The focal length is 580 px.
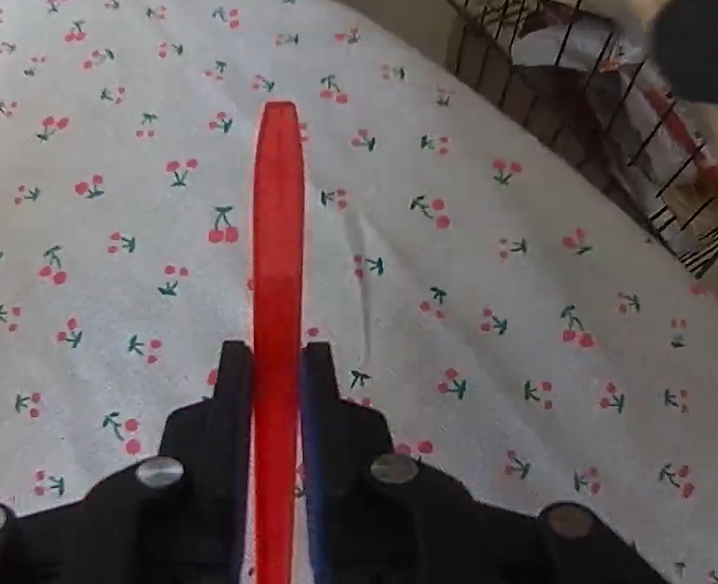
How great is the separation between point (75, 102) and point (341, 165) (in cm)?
13.7

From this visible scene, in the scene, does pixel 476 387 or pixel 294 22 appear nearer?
pixel 476 387

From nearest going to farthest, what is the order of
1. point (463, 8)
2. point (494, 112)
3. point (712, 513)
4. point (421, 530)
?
point (421, 530), point (712, 513), point (494, 112), point (463, 8)

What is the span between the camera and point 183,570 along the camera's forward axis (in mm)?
69

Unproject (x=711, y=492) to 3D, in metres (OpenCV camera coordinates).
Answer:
(0.149, 0.087, 0.198)

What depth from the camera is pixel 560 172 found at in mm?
251

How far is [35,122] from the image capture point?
0.241 metres

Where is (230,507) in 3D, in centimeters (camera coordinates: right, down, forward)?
(-1.7, 3.1, 7.6)

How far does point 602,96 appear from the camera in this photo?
0.367 meters

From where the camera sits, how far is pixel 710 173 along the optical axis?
1.010 feet

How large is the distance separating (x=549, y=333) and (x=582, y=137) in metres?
0.230

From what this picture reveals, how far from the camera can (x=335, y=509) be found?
77mm

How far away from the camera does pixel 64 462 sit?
0.188 meters

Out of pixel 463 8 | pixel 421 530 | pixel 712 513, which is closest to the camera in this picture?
pixel 421 530

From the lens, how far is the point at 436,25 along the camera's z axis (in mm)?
701

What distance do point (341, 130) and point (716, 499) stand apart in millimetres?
235

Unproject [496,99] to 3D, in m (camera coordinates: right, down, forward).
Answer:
(0.121, -0.160, 0.462)

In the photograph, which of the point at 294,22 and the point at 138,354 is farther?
the point at 294,22

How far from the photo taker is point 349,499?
0.079 m

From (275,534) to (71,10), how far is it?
297mm

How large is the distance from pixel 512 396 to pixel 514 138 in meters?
0.120

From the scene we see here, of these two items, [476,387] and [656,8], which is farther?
[476,387]

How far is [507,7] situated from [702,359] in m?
0.306
